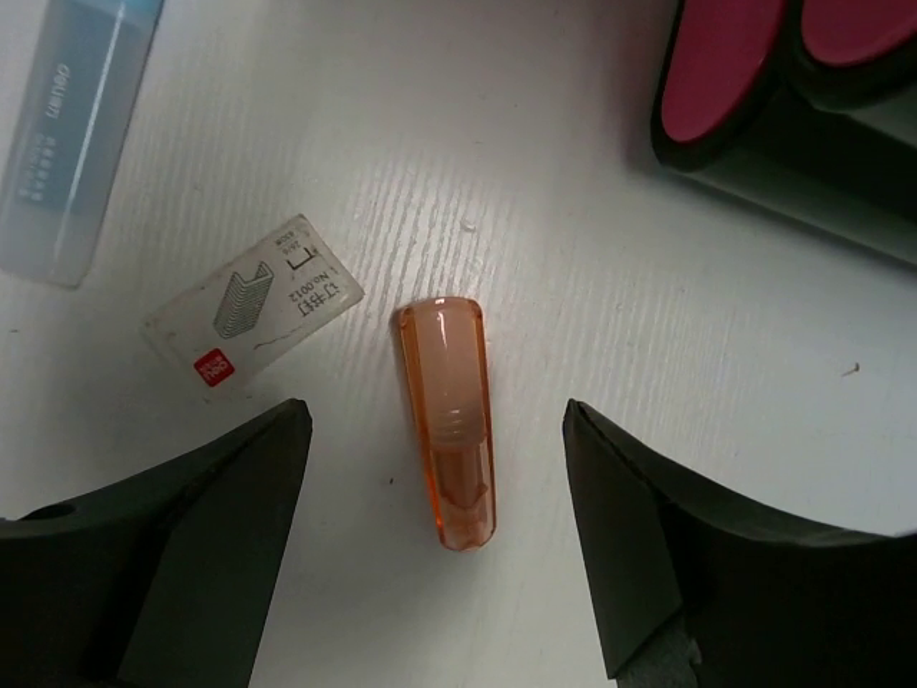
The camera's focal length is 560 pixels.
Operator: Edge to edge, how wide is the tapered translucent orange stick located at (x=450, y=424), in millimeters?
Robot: The breadth of the tapered translucent orange stick located at (x=450, y=424) is about 25mm.
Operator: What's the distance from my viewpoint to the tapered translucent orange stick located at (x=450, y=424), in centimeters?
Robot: The tapered translucent orange stick located at (x=450, y=424) lies at roughly 17.9cm from the camera.
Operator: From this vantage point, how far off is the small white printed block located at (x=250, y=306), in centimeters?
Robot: The distance from the camera to the small white printed block located at (x=250, y=306) is 15.9cm.
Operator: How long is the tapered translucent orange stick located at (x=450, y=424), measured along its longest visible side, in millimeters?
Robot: The length of the tapered translucent orange stick located at (x=450, y=424) is about 84mm.
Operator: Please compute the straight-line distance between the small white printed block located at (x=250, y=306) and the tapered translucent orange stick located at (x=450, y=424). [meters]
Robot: As the crow flies, the small white printed block located at (x=250, y=306) to the tapered translucent orange stick located at (x=450, y=424) is 0.070m.
